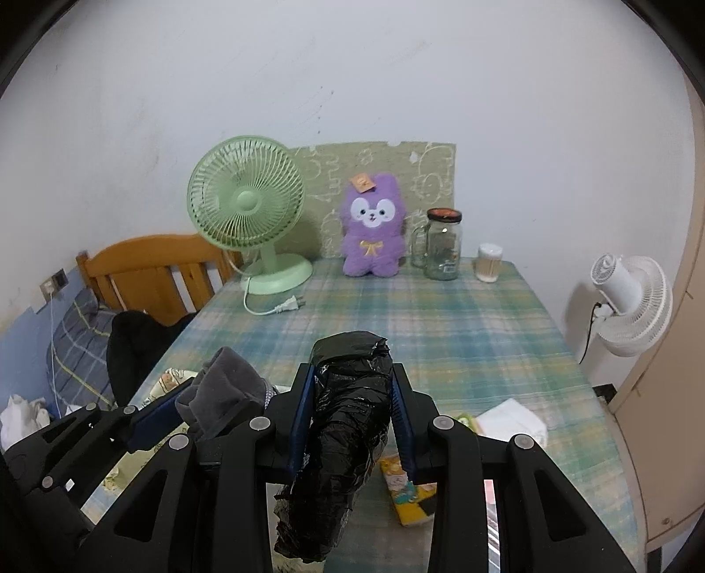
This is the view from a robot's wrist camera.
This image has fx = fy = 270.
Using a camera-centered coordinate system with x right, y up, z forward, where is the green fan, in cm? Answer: (-16.9, 14.2, 43.1)
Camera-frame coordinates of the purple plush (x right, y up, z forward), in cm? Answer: (4.7, 15.2, 52.9)
